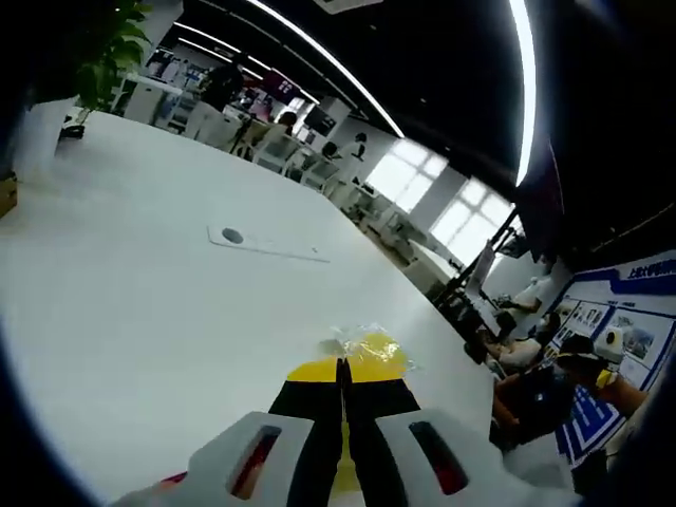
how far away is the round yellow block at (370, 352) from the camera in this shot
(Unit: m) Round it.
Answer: 0.28 metres
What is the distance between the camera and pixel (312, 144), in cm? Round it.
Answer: 357 centimetres
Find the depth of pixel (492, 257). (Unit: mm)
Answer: 952 millimetres
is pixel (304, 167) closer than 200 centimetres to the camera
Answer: No
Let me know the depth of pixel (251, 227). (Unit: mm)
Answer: 430 millimetres
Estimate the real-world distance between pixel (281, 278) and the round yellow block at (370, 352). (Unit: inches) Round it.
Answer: 7 inches
